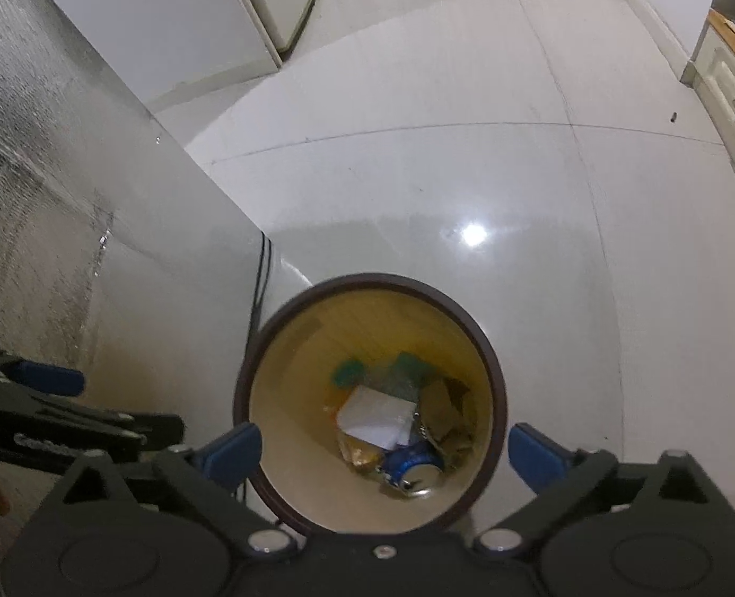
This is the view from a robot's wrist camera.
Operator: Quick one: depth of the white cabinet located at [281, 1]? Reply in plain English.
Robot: In this image, the depth of the white cabinet located at [281, 1] is roughly 83.3 centimetres.
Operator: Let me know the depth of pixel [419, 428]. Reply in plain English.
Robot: Pixel [419, 428] is at a depth of 46.3 centimetres.
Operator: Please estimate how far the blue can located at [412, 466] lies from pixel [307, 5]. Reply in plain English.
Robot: Taking depth into account, the blue can located at [412, 466] and pixel [307, 5] are 128.9 centimetres apart.
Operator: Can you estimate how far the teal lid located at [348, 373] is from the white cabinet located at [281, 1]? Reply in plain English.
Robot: Between the white cabinet located at [281, 1] and the teal lid located at [348, 373], the distance is 98.8 centimetres.
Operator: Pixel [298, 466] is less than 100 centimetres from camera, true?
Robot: yep
